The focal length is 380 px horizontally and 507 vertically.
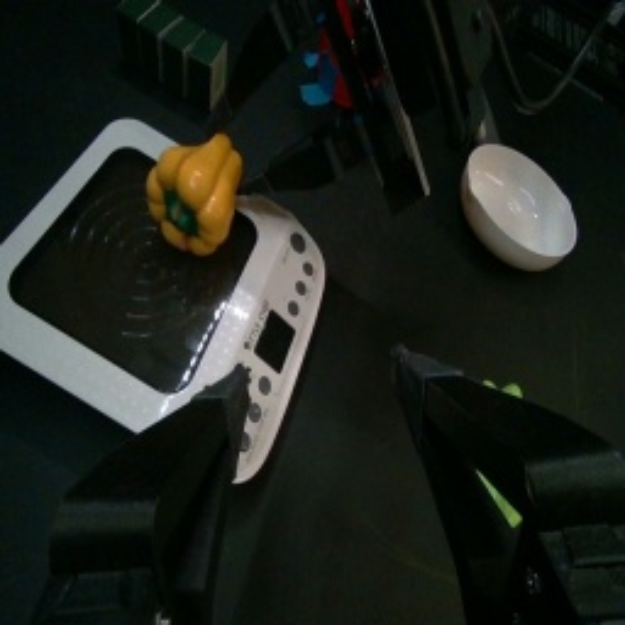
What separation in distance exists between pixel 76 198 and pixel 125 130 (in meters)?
0.06

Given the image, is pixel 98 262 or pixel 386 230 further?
pixel 386 230

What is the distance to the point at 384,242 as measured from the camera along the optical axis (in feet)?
1.22

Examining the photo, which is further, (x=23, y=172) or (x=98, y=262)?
(x=23, y=172)

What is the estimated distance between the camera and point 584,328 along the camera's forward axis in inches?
15.66

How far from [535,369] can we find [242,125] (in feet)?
1.10

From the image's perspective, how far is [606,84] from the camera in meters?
0.69

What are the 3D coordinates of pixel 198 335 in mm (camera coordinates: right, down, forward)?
(-73, 10, 245)

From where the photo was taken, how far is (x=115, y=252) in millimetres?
254

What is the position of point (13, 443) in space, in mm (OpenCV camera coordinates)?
(-186, 59, 235)

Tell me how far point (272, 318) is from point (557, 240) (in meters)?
0.34

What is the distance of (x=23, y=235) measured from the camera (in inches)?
9.34

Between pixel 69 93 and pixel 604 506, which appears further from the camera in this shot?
pixel 69 93

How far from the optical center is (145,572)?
0.225 feet

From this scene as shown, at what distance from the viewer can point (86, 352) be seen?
221 millimetres

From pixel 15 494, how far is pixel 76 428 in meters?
0.04

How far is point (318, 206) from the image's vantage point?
1.213ft

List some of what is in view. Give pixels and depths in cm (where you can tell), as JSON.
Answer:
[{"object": "white stove", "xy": [98, 294], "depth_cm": 24.0}, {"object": "squash", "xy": [196, 191]}]
